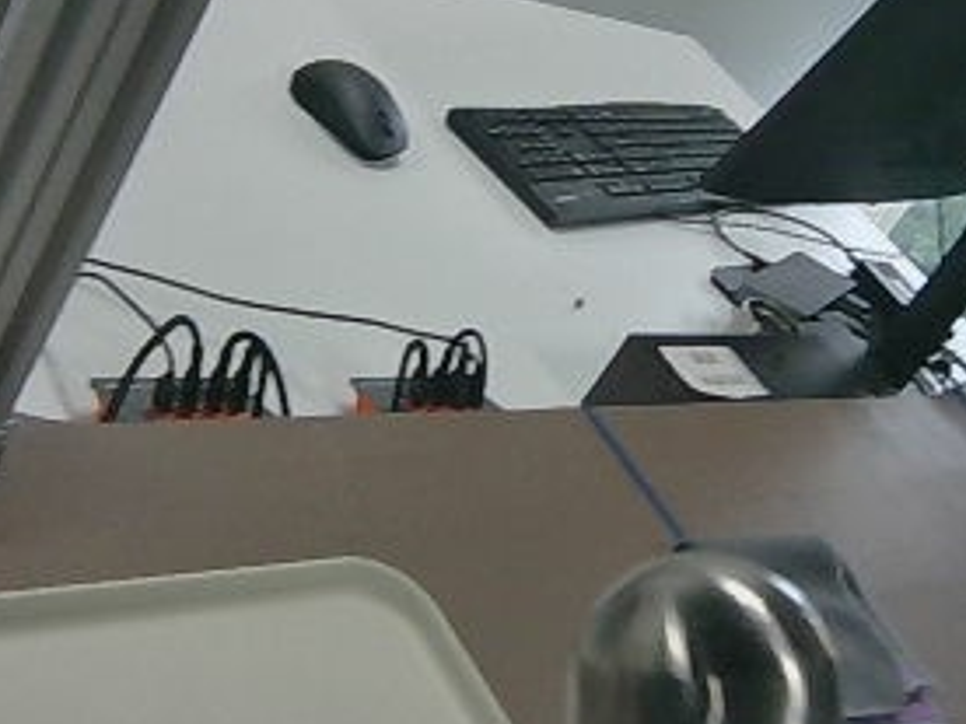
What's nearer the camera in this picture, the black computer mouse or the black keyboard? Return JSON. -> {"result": "black computer mouse"}
